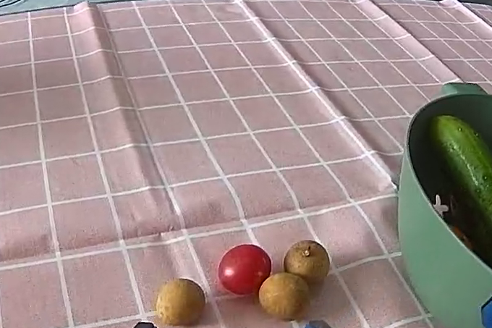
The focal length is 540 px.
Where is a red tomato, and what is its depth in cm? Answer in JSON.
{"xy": [245, 268], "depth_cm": 28.3}
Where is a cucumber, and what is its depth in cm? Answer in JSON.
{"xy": [480, 199], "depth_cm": 29.0}
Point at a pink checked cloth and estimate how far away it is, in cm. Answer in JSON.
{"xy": [10, 171], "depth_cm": 34.1}
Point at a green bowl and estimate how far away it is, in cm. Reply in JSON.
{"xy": [431, 229], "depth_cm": 24.8}
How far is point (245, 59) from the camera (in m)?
0.48
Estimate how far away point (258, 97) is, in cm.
43.8
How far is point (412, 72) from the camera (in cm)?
51.1
